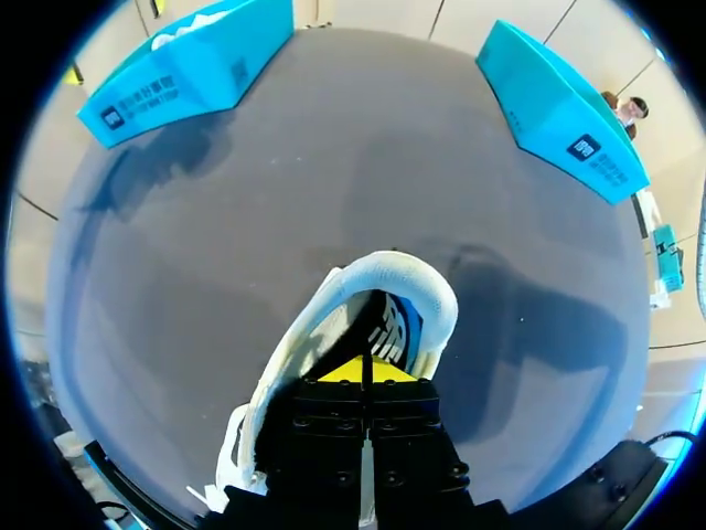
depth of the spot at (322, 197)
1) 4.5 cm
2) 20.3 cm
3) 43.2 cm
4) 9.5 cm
2
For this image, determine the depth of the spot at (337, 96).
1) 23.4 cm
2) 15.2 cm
1
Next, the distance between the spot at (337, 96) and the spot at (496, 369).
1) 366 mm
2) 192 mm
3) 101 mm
1
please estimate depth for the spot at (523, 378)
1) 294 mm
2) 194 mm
2
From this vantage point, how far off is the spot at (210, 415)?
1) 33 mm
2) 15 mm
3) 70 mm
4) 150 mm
4
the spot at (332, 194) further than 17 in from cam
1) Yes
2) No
2
